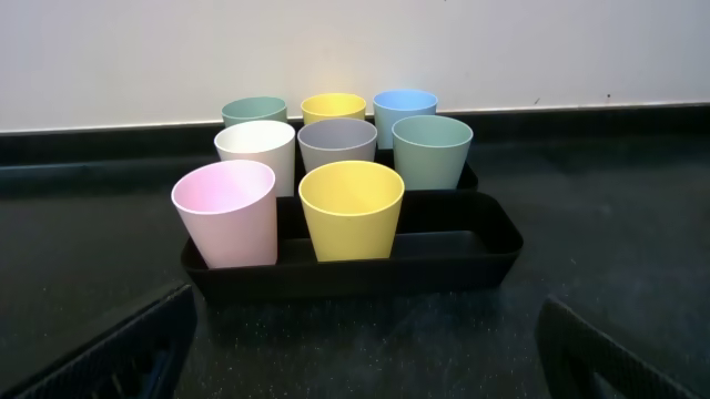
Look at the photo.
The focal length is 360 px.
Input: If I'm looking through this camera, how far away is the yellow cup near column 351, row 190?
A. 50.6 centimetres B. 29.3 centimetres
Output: B
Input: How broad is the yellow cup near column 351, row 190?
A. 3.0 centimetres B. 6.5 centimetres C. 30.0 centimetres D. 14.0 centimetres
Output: B
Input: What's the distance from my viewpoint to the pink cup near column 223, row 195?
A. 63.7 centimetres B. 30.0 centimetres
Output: B
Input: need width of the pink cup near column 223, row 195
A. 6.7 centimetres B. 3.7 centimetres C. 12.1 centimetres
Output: A
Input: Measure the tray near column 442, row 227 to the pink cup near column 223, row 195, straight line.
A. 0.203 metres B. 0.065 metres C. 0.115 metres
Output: A
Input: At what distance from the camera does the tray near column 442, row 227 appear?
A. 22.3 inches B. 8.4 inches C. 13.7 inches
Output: C
